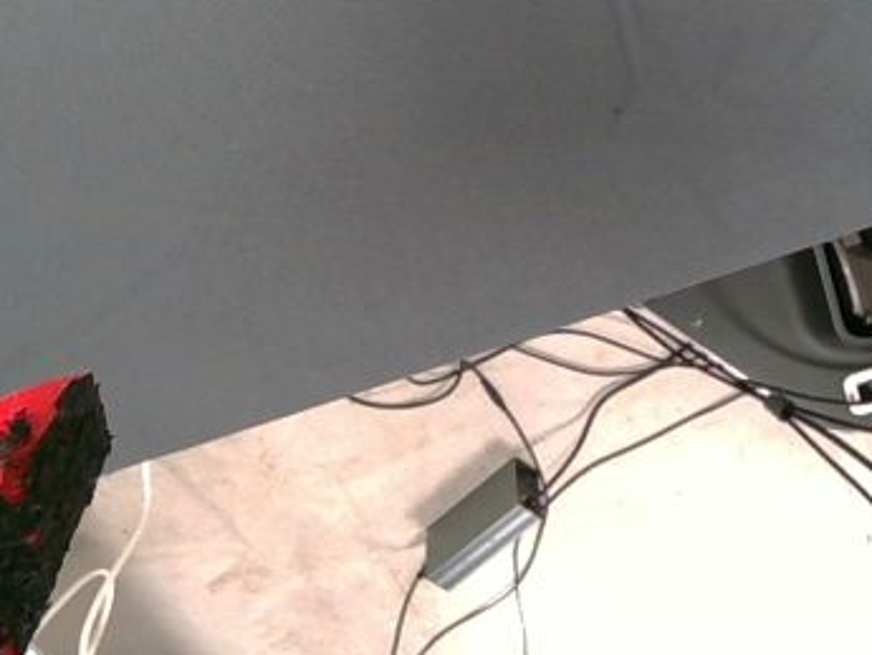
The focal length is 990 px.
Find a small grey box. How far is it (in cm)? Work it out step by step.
Pixel: (499, 512)
Opposite edges: (425, 571), (536, 478)
Apparent size = √((536 − 425)² + (571 − 478)²) = 145 px
True size ≈ 23.6 cm
Distance from the camera = focal length × true size / apparent size = 990 × 23.6 / 145 = 161.1 cm
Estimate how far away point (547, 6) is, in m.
0.266
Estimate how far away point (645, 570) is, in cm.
166.3
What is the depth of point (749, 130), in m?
0.288
